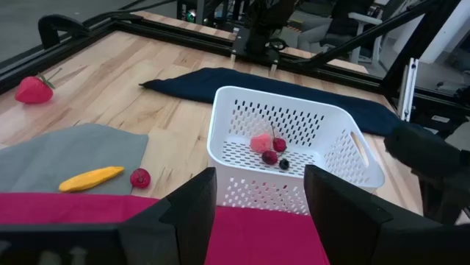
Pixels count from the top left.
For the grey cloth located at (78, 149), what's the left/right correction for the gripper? Close to 8 inches to the left.
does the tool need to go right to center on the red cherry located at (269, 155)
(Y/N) Y.
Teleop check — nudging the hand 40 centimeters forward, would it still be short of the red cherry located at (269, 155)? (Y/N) N.
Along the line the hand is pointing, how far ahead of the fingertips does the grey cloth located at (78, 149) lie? It's 7 inches.
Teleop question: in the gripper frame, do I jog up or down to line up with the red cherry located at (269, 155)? Move the gripper down.
